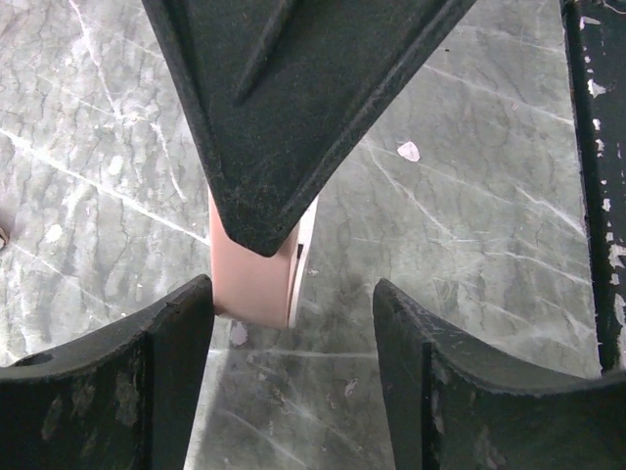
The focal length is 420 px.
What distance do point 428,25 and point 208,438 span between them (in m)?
0.14

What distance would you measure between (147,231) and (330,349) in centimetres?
9.2

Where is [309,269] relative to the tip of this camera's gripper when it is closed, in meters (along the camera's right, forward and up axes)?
(0.006, 0.021, 0.004)

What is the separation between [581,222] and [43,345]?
0.728ft

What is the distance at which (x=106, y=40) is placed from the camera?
223 mm

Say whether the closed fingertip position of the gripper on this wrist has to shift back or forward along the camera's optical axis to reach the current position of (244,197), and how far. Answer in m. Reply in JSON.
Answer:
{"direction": "back", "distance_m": 0.058}

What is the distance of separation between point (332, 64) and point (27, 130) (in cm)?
19.2

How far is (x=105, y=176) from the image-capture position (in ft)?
0.63

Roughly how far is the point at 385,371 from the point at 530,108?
143 mm

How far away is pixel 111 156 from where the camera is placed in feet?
0.64

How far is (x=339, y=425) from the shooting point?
0.15 m

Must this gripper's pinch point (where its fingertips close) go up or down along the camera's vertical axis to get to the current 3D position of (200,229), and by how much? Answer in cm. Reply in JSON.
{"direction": "up", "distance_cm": 2.1}

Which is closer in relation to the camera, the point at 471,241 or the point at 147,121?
the point at 471,241

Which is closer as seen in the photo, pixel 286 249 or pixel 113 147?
pixel 286 249

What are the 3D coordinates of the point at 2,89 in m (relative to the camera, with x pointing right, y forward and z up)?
(-0.160, 0.214, 0.075)

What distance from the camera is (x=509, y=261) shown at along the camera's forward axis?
0.549 ft

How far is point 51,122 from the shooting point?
0.20 metres

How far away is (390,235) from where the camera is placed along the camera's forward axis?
174 millimetres

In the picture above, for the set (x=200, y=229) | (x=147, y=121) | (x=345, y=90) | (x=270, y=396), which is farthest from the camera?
(x=147, y=121)

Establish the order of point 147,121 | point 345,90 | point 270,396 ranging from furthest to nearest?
point 147,121
point 270,396
point 345,90

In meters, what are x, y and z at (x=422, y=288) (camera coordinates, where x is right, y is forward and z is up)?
(0.043, 0.165, -0.021)

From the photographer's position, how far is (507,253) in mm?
169

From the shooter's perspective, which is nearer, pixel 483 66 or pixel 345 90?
pixel 345 90

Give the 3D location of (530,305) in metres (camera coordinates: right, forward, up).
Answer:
(0.083, 0.161, -0.027)

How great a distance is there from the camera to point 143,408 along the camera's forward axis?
0.09 metres

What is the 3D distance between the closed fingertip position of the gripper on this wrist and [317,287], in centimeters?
2.1

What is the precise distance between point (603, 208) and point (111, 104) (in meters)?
0.23
